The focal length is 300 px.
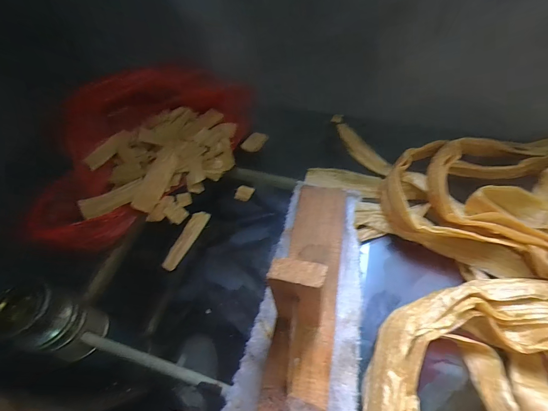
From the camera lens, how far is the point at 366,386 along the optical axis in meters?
0.281

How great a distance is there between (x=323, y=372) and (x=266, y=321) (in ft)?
0.250

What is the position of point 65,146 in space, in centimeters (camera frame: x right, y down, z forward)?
(-30.7, -8.6, 44.3)

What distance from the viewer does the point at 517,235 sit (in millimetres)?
303

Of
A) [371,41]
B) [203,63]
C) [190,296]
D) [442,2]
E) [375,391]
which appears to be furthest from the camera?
[190,296]

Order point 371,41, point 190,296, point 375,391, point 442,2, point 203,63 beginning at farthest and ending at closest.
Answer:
point 190,296
point 203,63
point 371,41
point 442,2
point 375,391

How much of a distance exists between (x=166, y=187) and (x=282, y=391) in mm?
303

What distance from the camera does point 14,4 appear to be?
15.55 inches

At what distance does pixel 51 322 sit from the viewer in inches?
14.79

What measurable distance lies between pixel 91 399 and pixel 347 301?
0.458 metres

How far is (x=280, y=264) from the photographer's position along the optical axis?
0.776 ft

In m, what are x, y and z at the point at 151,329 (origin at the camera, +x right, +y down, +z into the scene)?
(-0.262, 0.265, 0.644)

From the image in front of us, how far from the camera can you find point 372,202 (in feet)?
1.310

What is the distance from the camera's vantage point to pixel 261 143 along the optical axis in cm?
47.8

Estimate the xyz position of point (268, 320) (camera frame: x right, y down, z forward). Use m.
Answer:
(-0.006, 0.123, 0.322)

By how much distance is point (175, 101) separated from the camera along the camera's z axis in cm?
49.5

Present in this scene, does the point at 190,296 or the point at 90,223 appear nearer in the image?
the point at 90,223

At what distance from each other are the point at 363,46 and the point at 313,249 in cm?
29.3

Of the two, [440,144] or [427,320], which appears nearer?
[427,320]

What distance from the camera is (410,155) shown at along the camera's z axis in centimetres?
38.7

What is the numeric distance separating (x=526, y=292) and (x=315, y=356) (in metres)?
0.210

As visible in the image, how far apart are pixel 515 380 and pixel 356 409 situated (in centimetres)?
14.2

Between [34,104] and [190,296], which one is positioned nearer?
[34,104]
